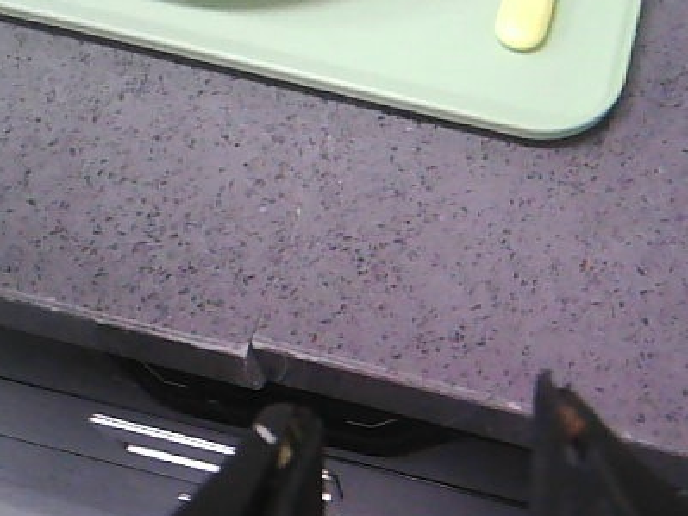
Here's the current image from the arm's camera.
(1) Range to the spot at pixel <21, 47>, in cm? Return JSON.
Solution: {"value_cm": 37.7}
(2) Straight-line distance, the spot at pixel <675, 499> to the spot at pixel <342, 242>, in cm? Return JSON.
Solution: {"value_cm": 24.4}
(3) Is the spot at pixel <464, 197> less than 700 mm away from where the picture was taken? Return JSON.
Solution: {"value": true}
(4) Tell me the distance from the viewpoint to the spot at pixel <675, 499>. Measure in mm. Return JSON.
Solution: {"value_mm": 84}
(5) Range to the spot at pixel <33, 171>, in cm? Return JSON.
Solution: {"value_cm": 34.7}
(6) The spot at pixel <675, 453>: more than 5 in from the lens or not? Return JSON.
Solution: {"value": true}
